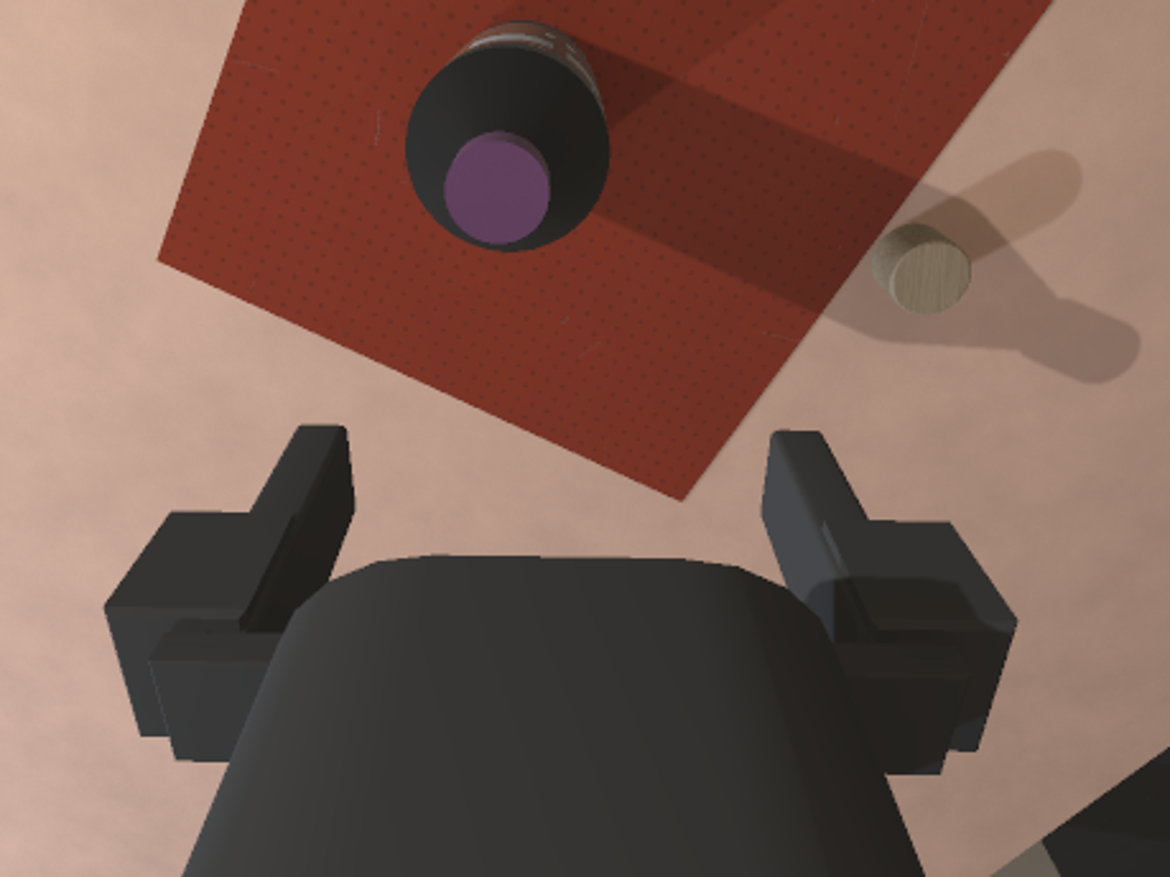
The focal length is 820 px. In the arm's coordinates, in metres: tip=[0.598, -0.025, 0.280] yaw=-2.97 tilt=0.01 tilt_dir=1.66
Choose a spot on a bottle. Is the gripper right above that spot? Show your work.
Bottle: at (503, 164)
Spot straight below the gripper: (561, 172)
Gap right in the picture ≈ -0.016 m
Gap up in the picture ≈ 0.042 m
Picture right, in the arm's axes = (cos(yaw), sin(yaw)) = (cos(-2.97), sin(-2.97)) = (-0.985, -0.171)
Picture up, in the arm's axes = (-sin(yaw), cos(yaw)) = (0.171, -0.985)
Move = gap right × picture right + gap up × picture up = -0.016 × (-0.985, -0.171) + 0.042 × (0.171, -0.985) = (0.023, -0.039) m
Goal = tip + move = (0.598, -0.025) + (0.023, -0.039) = (0.621, -0.064) m
Distance to move = √(0.023² + (-0.039)²) = 0.045 m
Lined up (within 0.02 m)? 0.045 ≥ 0.02, so no
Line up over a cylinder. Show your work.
Cylinder: at (921, 268)
Spot straight below the gripper: (561, 172)
Gap right in the picture ≈ 0.169 m
Gap up in the picture ≈ -0.037 m
Picture right, in the arm's axes = (cos(yaw), sin(yaw)) = (cos(-2.97), sin(-2.97)) = (-0.985, -0.171)
Picture up, in the arm's axes = (-sin(yaw), cos(yaw)) = (0.171, -0.985)
Move = gap right × picture right + gap up × picture up = 0.169 × (-0.985, -0.171) + (-0.037) × (0.171, -0.985) = (-0.173, 0.008) m
Goal = tip + move = (0.598, -0.025) + (-0.173, 0.008) = (0.425, -0.017) m
Distance to move = √((-0.173)² + 0.008²) = 0.173 m
Lined up to begin with (within 0.02 m)? 0.173 ≥ 0.02, so no
